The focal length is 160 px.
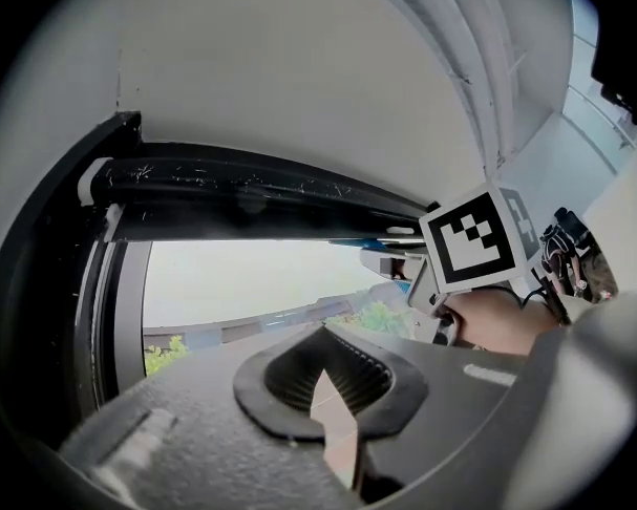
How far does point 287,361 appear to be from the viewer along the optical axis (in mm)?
72

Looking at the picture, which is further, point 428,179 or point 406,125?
point 428,179

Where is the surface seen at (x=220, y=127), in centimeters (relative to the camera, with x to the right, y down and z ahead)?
(-13.8, -17.6, 16.3)

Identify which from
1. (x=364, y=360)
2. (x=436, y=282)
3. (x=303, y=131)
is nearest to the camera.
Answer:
(x=364, y=360)

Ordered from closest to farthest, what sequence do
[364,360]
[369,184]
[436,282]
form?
[364,360], [436,282], [369,184]

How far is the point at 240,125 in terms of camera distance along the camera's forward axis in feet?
0.562

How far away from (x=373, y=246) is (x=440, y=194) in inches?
21.38

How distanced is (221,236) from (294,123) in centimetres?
20.0

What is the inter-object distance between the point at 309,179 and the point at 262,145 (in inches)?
5.15

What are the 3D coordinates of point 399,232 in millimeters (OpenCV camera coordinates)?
(143, -39, 261)

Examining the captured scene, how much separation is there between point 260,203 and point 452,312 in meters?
0.206

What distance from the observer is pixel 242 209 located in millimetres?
133

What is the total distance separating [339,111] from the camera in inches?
7.60

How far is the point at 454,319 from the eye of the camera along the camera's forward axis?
115mm

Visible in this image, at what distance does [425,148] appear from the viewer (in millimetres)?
293

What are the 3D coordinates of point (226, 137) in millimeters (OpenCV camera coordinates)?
(-136, -169, 179)

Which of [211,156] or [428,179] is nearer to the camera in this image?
[211,156]

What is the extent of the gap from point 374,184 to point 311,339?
15.24 inches

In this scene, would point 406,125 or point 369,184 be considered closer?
point 406,125

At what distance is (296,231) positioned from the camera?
154 mm

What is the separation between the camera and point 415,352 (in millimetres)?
64

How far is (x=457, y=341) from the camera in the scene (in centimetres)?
11.4

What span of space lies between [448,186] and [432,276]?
24.03 inches
